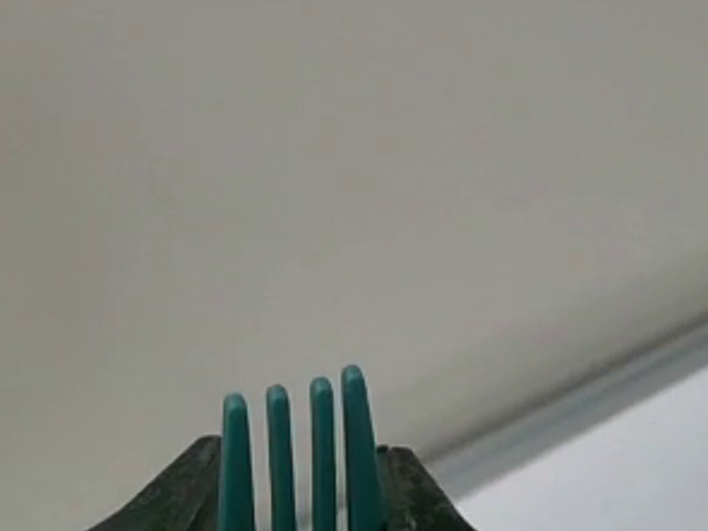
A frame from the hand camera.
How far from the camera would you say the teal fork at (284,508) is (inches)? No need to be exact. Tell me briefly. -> Estimated at 5 inches.
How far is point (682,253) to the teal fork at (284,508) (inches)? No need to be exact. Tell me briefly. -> Best guess: 25 inches.
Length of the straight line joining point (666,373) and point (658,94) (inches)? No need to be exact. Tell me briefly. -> Somewhere around 9 inches.
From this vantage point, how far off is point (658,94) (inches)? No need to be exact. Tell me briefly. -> It's 24 inches away.
